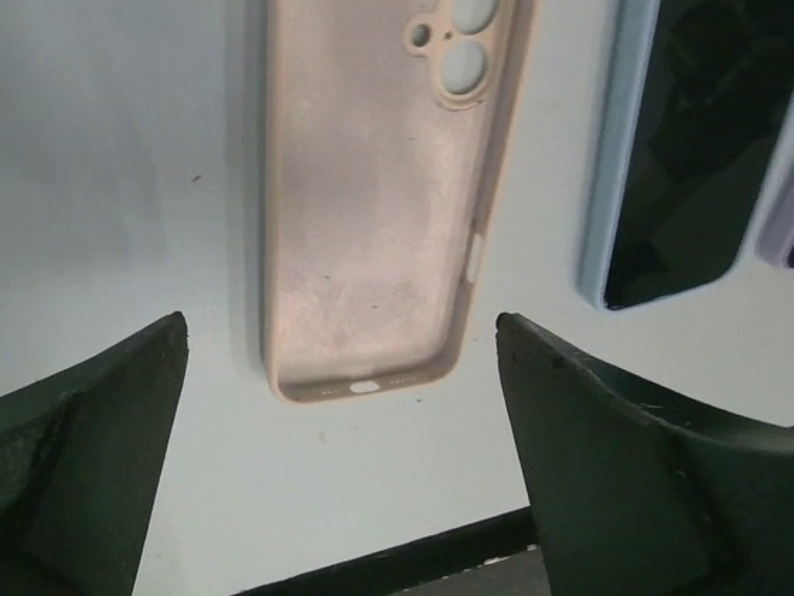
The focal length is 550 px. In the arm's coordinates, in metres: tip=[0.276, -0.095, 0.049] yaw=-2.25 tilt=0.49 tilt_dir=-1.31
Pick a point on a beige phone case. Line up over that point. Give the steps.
Beige phone case: at (384, 163)
Where the gripper would land: (303, 258)
Error right in the picture ~ 0.027 m
Error up in the picture ~ 0.030 m
Picture right, in the arm's axes = (cos(yaw), sin(yaw)) = (cos(-2.25), sin(-2.25)) = (-0.628, -0.778)
Picture up, in the arm's axes = (-sin(yaw), cos(yaw)) = (0.778, -0.628)
Move = error right * picture right + error up * picture up = 0.027 * (-0.628, -0.778) + 0.030 * (0.778, -0.628) = (0.006, -0.040) m
Goal = tip + move = (0.276, -0.095) + (0.006, -0.040) = (0.282, -0.135) m
Length of the move = sqrt(0.006**2 + (-0.040)**2) = 0.040 m
Lined up before the move (within 0.02 m)? 0.040 >= 0.02, so no
